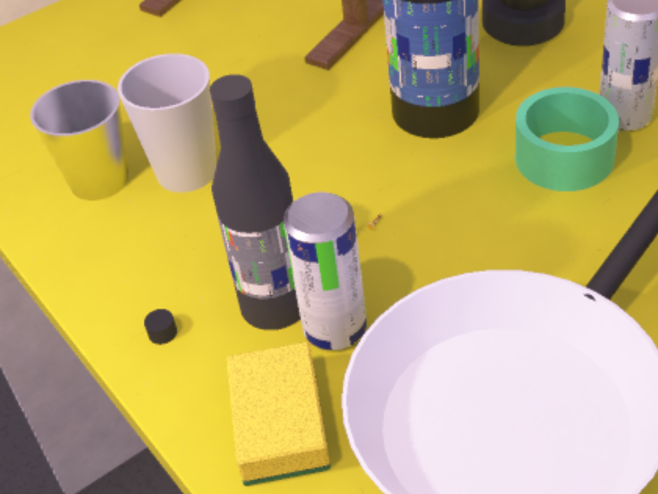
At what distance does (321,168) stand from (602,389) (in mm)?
358

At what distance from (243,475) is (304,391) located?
0.251 feet

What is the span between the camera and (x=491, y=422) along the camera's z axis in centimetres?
83.0

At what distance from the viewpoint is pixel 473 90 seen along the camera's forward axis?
105.2 cm

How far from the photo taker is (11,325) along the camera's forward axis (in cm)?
154.5

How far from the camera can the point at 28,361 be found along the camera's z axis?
1602 millimetres

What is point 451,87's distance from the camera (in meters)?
1.027

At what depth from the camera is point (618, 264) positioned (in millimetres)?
866

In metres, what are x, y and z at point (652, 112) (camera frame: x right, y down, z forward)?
(0.312, -0.130, 1.044)

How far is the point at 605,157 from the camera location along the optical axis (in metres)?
0.985

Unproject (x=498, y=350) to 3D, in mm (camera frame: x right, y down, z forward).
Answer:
(136, 83, 877)

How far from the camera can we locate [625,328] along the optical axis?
83.5cm

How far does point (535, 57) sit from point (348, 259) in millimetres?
428

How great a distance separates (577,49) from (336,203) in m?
0.448

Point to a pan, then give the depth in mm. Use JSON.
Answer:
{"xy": [517, 394], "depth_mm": 846}

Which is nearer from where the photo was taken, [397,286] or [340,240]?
[340,240]

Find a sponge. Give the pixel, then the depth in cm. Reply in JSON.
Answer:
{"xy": [276, 414], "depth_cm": 82.2}
